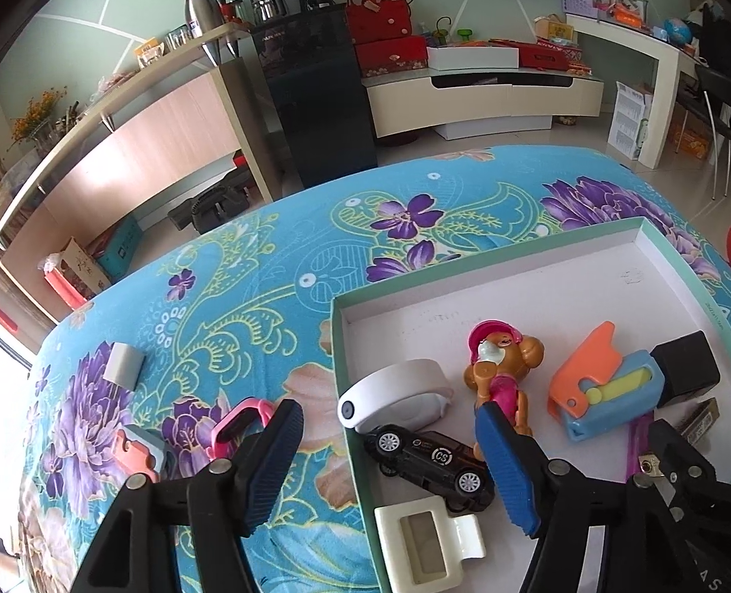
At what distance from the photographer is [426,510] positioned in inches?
4.67

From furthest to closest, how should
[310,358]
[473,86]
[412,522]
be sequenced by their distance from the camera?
[473,86]
[310,358]
[412,522]

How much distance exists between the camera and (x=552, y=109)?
1129 mm

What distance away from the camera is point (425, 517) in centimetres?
11.8

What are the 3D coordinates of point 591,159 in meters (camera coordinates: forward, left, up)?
(0.309, -0.300, 0.196)

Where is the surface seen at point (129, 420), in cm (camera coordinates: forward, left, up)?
(21.4, 22.6, -10.9)

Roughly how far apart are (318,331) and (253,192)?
1222mm

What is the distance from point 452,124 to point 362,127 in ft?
1.420

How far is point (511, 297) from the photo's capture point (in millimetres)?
209

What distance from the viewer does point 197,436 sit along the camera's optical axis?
0.643 feet

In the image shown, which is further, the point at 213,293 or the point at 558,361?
the point at 213,293

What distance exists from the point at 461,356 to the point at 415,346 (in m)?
0.032

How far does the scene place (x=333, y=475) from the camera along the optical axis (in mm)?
162

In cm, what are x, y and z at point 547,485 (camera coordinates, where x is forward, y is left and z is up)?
(6.0, -4.8, -4.9)

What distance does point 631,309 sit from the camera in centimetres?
17.5

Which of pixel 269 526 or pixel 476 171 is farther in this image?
pixel 476 171

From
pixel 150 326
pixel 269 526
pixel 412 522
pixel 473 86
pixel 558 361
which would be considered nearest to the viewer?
pixel 412 522

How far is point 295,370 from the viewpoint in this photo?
214mm

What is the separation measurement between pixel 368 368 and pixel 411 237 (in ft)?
0.406

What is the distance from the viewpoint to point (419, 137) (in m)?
1.330

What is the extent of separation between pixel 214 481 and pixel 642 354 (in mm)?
214

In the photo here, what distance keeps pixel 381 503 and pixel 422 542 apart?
3.6 centimetres

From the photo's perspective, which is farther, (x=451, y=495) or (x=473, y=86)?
(x=473, y=86)
